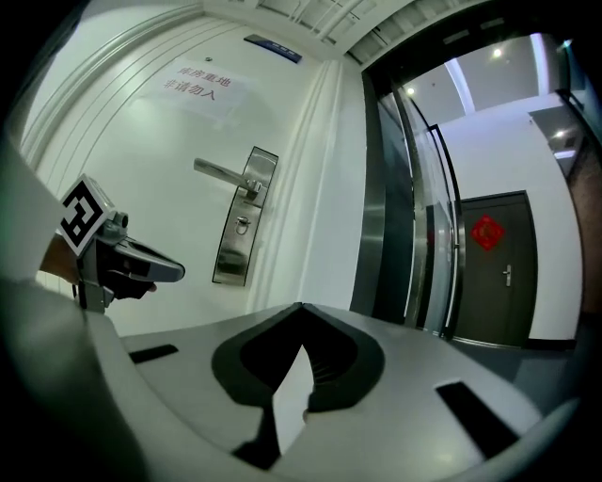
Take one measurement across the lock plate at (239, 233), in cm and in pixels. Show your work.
Actual size ~ 6.7 cm
Edge pixels: (228, 213), (259, 221)
Size in the image = sqrt((259 - 228)**2 + (221 - 213)**2) = 32 px
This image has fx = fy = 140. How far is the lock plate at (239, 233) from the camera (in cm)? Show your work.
Distance = focal length * actual size / size in the image = 140 * 6.7 / 32 = 29.3 cm
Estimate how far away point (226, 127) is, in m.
0.28
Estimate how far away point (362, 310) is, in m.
0.36
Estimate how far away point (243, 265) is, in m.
0.29
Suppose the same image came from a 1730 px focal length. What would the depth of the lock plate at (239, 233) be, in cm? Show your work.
Distance = focal length * actual size / size in the image = 1730 * 6.7 / 32 = 362.2 cm
